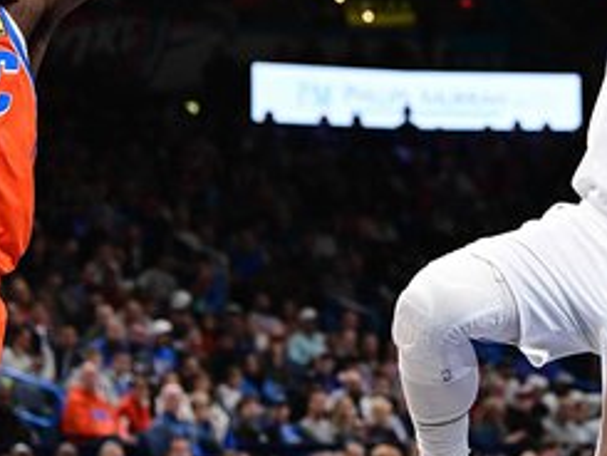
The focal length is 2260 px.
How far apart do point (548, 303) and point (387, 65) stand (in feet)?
72.8

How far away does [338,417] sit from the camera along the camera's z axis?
18560 millimetres

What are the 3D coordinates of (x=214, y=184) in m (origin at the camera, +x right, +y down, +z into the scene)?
(-0.97, -0.48, 24.78)

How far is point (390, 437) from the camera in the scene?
18194 millimetres

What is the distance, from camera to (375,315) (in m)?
23.4

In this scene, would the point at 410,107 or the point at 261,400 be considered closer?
the point at 261,400

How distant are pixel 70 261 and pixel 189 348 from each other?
69.4 inches

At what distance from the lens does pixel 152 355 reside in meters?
18.8

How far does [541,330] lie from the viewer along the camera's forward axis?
6417mm

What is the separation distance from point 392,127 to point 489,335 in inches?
862

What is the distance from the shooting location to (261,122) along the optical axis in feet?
88.9

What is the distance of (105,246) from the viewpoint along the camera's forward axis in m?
20.8

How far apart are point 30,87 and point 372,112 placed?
71.0 feet

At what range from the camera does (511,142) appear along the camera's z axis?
28137 mm

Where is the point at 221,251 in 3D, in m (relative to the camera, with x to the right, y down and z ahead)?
(-0.84, 0.24, 23.40)

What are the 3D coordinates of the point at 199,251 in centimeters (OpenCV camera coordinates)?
(-104, 23, 2288)

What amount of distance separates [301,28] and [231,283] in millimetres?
6704

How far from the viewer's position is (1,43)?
6642mm

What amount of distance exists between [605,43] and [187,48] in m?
6.01
